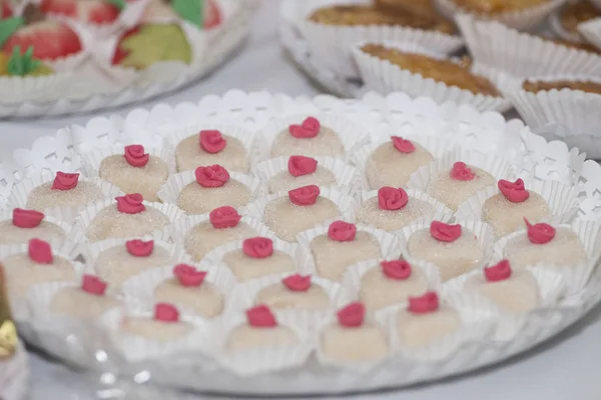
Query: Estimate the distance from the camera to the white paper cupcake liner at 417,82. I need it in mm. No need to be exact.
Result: 617
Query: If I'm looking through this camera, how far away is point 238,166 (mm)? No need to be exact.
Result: 567
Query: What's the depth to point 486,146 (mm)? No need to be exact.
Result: 577
